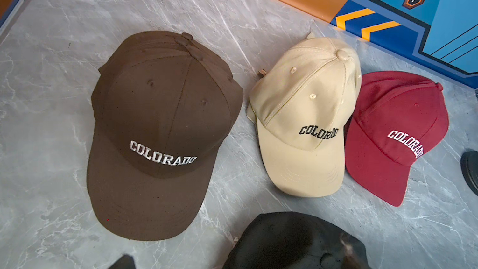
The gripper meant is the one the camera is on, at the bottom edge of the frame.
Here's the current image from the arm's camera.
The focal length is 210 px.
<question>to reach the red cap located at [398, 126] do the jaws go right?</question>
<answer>Yes</answer>
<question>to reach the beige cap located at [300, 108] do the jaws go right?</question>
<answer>Yes</answer>
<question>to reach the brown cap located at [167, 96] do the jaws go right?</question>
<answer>No</answer>
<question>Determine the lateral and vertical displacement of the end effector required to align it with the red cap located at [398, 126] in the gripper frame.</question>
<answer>Right: 29.0 centimetres, then down: 6.1 centimetres</answer>
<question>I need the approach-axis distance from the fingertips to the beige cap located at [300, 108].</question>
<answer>Approx. 25.3 centimetres</answer>
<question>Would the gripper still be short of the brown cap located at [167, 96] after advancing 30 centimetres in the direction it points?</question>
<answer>No</answer>
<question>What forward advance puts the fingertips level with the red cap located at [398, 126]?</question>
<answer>Approx. 30.0 centimetres</answer>
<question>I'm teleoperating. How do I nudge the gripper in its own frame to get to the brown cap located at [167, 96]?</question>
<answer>Left: 7.7 centimetres, then up: 2.9 centimetres, then forward: 16.0 centimetres</answer>
